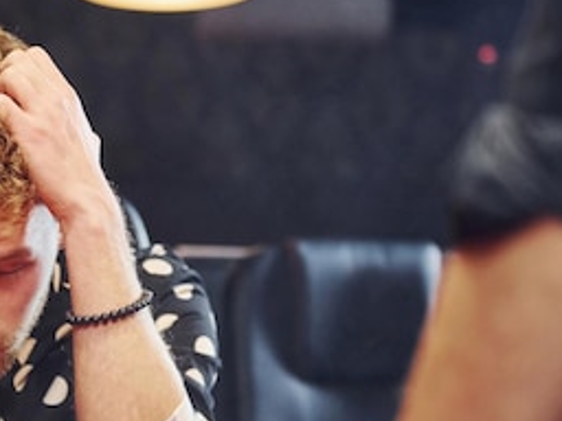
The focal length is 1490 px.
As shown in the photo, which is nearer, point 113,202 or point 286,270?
point 113,202

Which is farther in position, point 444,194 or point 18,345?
point 444,194

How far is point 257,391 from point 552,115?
2685 millimetres

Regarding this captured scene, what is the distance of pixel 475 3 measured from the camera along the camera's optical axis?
6792mm

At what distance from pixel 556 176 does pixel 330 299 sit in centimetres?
279

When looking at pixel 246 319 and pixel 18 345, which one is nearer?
pixel 18 345

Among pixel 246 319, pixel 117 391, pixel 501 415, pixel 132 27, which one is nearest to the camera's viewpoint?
pixel 501 415

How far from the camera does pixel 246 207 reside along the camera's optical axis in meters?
6.50

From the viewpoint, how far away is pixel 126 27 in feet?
21.2

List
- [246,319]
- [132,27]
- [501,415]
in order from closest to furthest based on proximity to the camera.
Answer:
[501,415] → [246,319] → [132,27]

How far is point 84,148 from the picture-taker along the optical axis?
6.64ft

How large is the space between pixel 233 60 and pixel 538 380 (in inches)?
239

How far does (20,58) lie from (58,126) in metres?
0.14

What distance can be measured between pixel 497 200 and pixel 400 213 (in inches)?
246

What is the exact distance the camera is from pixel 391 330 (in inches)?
131

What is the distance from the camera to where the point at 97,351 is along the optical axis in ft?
6.32

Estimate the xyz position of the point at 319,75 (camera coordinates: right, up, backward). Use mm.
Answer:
(168, 600, -6698)

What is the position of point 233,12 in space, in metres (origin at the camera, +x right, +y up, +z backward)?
(-0.21, 0.86, -6.47)

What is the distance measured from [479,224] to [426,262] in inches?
116

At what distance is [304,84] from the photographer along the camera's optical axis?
6.67 m

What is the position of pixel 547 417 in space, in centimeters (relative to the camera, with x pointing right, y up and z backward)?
(9, -7, -53)

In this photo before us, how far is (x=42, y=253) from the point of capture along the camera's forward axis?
203 centimetres

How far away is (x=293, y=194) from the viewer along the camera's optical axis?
21.6 feet
